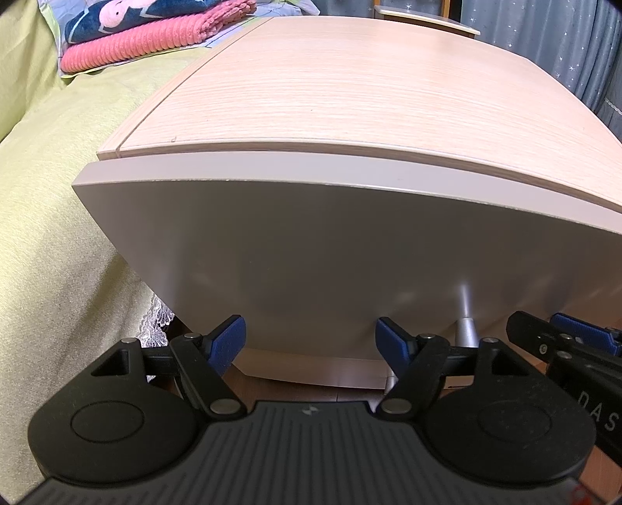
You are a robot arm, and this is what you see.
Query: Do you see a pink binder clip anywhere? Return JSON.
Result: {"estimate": false}
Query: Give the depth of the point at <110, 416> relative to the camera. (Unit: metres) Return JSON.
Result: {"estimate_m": 0.046}
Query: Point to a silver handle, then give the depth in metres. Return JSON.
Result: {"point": [465, 326], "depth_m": 0.124}
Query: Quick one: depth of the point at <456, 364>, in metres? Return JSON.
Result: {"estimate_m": 0.085}
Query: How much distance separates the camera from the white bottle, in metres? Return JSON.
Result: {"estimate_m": null}
